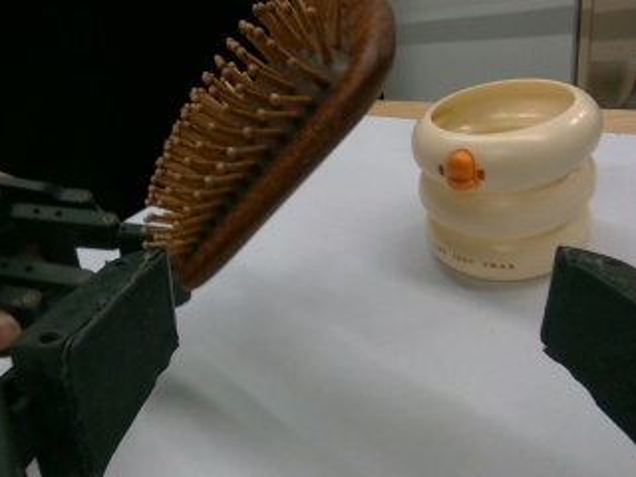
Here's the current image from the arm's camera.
Prompt: What distance is point (66, 257) from the camera at?
Response: 0.228 m

Prompt: What distance is point (416, 263) from the camera at?
Response: 0.309 m

Prompt: What distance is point (287, 396) from the camera at?
Response: 0.246 m

Prompt: What distance is point (326, 142) from the camera at?
Response: 0.126 m

